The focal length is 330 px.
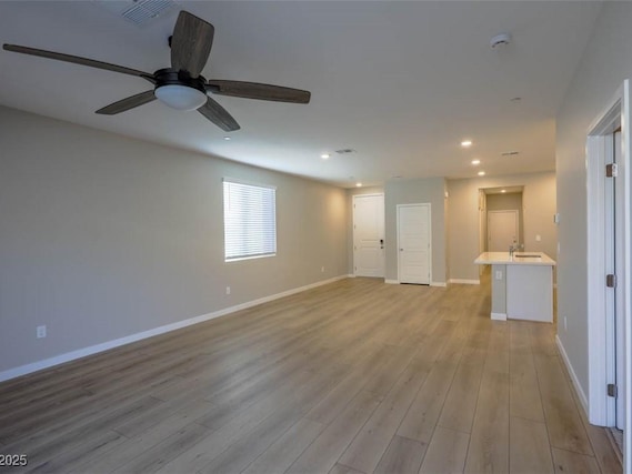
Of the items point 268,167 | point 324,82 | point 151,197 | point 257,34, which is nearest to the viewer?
point 257,34

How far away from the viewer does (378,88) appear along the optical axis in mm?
2959

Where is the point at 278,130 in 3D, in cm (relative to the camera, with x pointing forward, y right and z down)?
(411, -46, -131)

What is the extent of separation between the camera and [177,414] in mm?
2563

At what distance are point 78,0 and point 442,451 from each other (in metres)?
3.34

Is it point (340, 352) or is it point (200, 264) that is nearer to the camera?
point (340, 352)

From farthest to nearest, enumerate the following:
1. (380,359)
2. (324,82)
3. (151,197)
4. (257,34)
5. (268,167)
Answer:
(268,167) > (151,197) > (380,359) > (324,82) > (257,34)

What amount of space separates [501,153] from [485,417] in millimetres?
4503

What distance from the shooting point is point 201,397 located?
2.81 metres

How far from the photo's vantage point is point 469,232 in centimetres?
823

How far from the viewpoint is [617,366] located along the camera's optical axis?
2.22 meters

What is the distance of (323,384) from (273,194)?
4.51m

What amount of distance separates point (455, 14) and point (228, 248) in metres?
4.73

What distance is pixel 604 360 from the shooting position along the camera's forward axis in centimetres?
224

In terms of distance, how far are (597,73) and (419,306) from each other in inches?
173

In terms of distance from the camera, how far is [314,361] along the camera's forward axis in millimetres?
3531

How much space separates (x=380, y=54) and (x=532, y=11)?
93 cm

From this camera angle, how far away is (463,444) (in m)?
2.11

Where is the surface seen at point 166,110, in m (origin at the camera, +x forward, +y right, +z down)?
(3.38, -1.51, -1.27)

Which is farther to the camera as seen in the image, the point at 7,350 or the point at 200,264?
the point at 200,264

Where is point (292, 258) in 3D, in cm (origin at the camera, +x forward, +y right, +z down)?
(738, -51, 47)

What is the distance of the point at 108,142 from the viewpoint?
13.4 ft

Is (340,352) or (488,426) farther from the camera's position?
(340,352)
